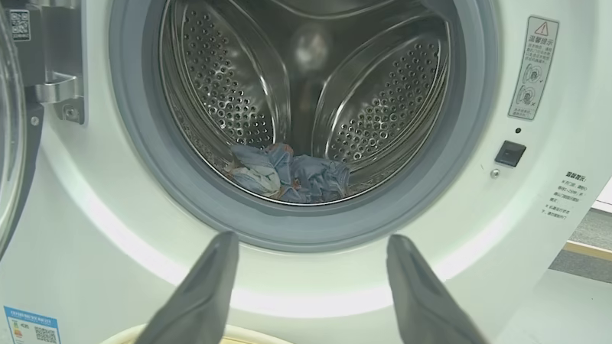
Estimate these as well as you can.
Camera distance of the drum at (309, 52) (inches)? Depth: 26.0 in.
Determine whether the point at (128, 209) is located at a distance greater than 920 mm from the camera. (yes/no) No.
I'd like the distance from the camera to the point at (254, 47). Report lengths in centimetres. Its depth is about 66.6 cm.
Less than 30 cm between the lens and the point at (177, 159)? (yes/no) No.
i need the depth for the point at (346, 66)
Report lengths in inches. About 25.7 in from the camera.
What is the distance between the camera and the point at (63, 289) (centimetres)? 43.5 cm from the camera.
